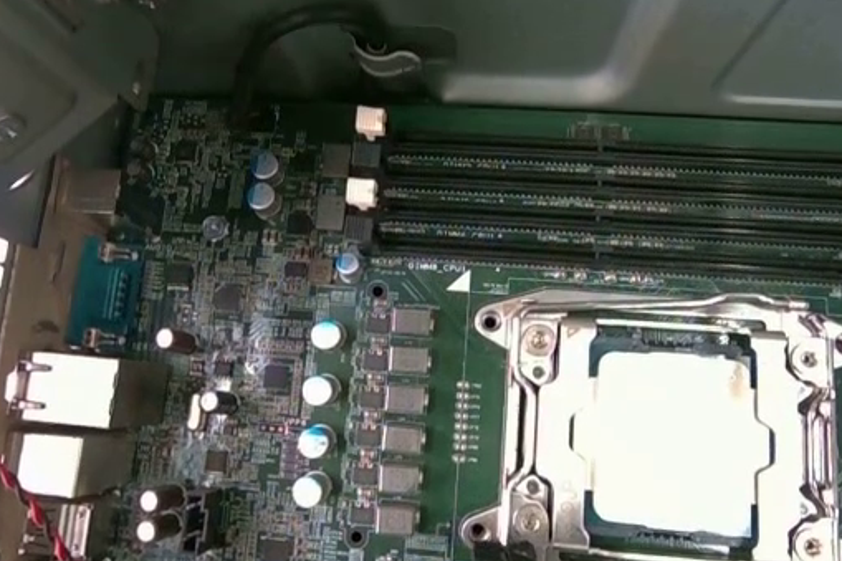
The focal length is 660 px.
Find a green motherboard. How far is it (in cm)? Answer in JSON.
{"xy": [252, 285], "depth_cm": 19.0}
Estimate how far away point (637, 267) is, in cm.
18.0
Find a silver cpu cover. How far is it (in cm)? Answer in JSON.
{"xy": [670, 470], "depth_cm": 16.4}
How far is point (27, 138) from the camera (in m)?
0.135
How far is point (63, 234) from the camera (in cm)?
17.5
